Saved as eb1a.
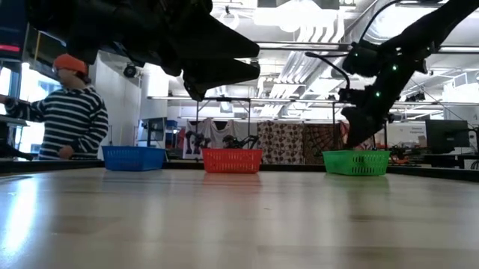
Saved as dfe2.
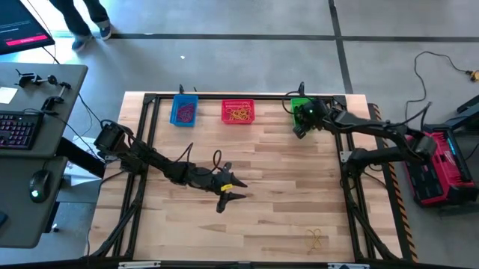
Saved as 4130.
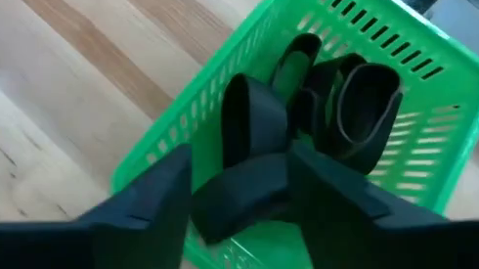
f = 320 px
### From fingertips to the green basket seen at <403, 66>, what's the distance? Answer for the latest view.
Around 0.121 m

